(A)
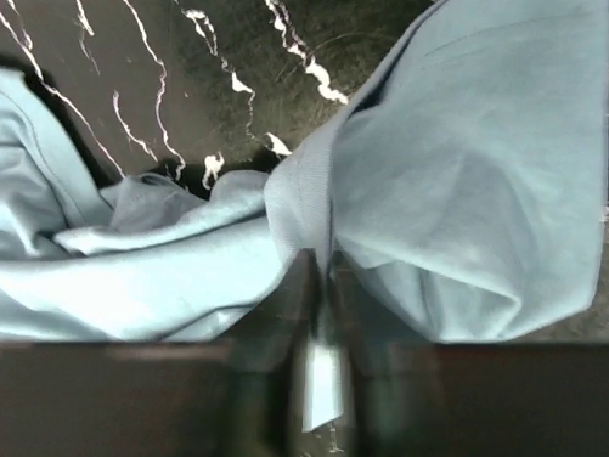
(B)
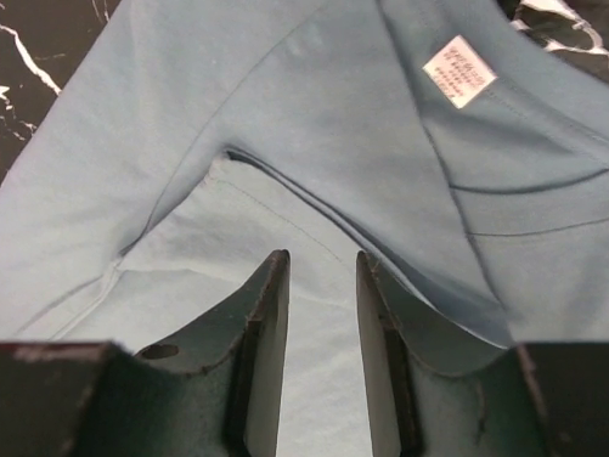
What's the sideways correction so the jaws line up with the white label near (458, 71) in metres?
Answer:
Right: 0.059 m.
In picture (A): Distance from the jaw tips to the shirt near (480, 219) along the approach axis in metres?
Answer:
Around 0.027 m.
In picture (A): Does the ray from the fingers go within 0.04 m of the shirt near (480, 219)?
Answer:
No.
